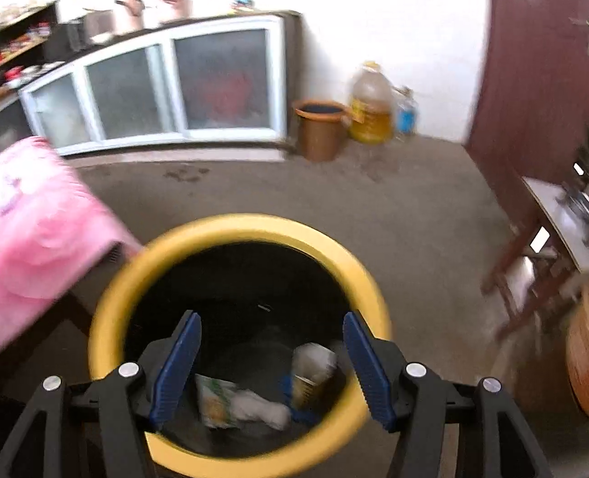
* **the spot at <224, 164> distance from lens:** 4.4 feet
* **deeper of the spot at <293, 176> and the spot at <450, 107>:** The spot at <450, 107>
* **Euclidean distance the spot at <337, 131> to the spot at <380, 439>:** 4.1 feet
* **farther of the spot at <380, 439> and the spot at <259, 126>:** The spot at <259, 126>
